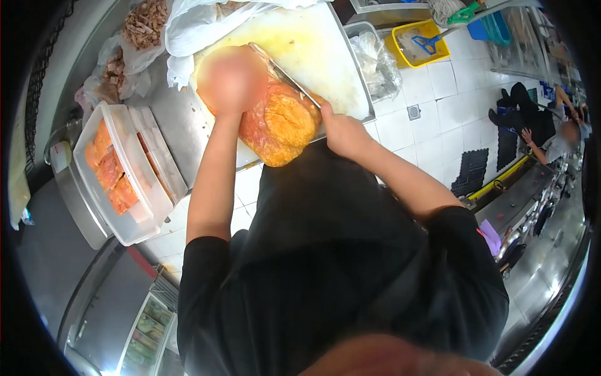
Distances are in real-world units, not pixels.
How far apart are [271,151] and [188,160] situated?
291 millimetres

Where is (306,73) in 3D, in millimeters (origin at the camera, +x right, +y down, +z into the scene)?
(5, -249, 394)

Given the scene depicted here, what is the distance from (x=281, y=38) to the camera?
0.35 meters

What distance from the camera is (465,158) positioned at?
1412 mm

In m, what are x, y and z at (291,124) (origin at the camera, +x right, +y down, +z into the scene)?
(-0.024, -0.113, 0.369)

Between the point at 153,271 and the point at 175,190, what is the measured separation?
243.3 cm

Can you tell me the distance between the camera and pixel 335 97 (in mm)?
417

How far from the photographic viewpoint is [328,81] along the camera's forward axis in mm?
400

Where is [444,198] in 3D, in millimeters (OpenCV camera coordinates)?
(243, 30, 266)

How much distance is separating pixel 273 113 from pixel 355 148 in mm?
172

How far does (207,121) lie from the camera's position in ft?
1.44

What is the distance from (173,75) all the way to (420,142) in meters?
1.64

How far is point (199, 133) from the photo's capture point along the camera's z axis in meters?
0.47

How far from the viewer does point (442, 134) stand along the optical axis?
129.9cm

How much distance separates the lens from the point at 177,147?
48.4cm

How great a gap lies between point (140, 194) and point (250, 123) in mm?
294

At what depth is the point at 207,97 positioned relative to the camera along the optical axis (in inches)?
13.43

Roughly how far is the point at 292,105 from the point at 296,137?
0.215 ft
